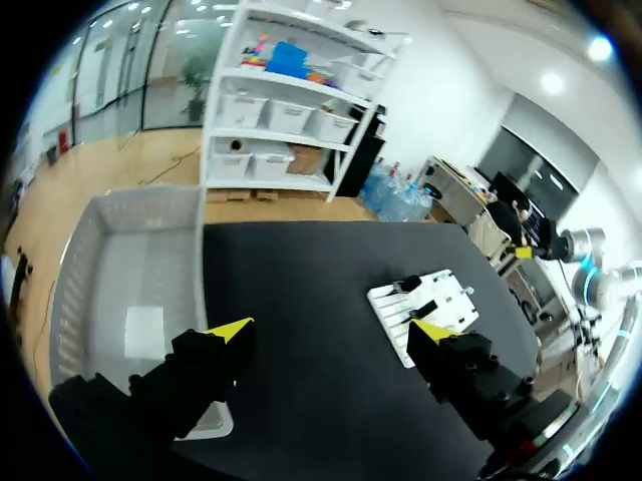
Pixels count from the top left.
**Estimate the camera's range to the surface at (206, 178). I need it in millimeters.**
1325 mm

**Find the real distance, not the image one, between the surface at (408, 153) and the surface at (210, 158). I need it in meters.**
2.172 m

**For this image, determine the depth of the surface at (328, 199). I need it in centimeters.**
195.0 cm

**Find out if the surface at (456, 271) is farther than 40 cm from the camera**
yes

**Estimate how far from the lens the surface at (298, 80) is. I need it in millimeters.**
1057 mm

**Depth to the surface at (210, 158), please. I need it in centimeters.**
127.3 cm

